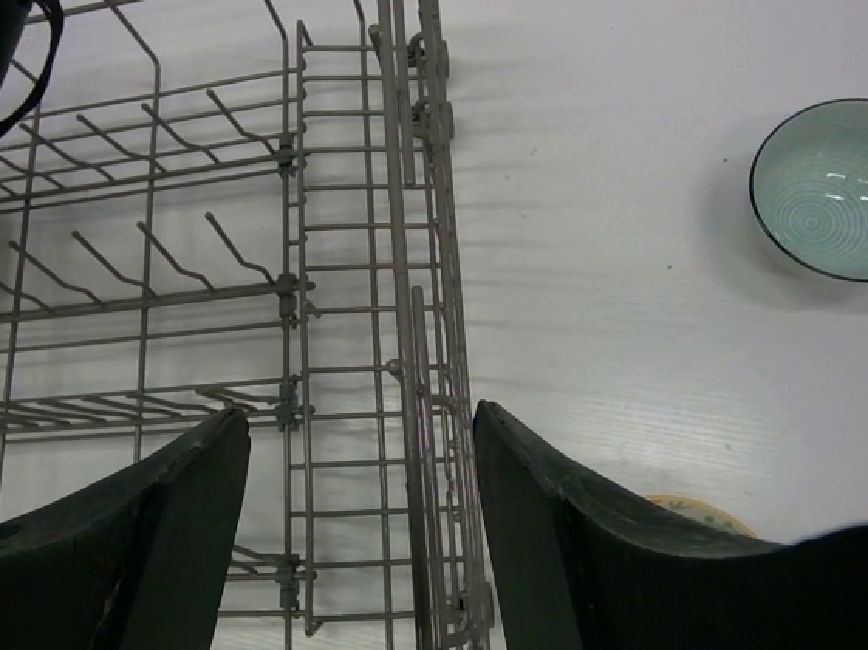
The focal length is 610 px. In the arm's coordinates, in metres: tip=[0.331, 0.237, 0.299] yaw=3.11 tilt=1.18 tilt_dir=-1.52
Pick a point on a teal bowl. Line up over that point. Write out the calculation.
Teal bowl: pixel (828, 188)
Where the gripper would land: (453, 480)
Gap right in the picture ≈ 0.240 m
Gap up in the picture ≈ 0.170 m
Picture right, in the arm's axes = (cos(yaw), sin(yaw)) = (cos(3.11), sin(3.11)) = (-1.000, 0.032)
Picture up, in the arm's axes = (-sin(yaw), cos(yaw)) = (-0.032, -1.000)
Move = gap right × picture right + gap up × picture up = 0.240 × (-1.000, 0.032) + 0.170 × (-0.032, -1.000) = (-0.245, -0.162) m
New position = tip + move = (0.331, 0.237) + (-0.245, -0.162) = (0.086, 0.075) m
Length of the move = √((-0.245)² + (-0.162)²) = 0.294 m
Lined up to begin with (within 0.02 m)? 0.294 ≥ 0.02, so no
